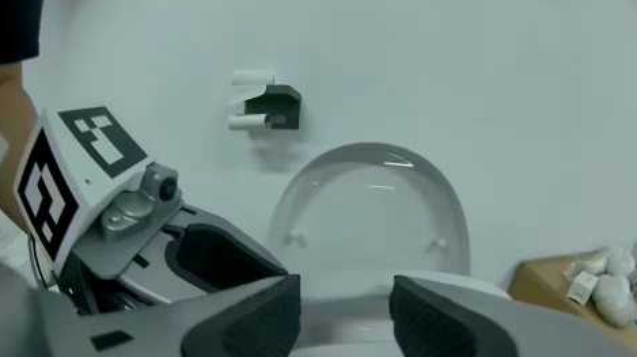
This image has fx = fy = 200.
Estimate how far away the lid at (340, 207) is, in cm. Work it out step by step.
Physical size ≈ 32.2 cm
Endpoints: (276, 207), (461, 208)
Size in pixels = sqrt((461 - 276)^2 + (208 - 207)^2) = 185 px
Distance = focal length * physical size / size in pixels = 200 * 32.2 / 185 = 34.8 cm
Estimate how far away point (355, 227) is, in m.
0.364
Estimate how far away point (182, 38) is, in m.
0.542
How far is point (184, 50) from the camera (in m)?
0.548
